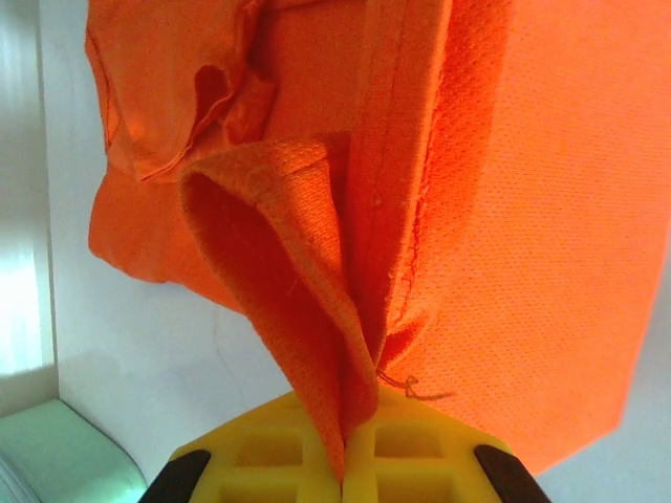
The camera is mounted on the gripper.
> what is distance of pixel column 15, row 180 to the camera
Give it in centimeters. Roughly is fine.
roughly 45 cm
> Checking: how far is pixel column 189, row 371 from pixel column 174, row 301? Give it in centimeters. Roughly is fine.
roughly 6 cm
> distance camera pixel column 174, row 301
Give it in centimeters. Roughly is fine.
roughly 33 cm
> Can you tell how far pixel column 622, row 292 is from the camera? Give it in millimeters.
roughly 141 mm
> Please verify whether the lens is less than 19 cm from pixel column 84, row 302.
no
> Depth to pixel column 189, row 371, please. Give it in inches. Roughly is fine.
roughly 13 in
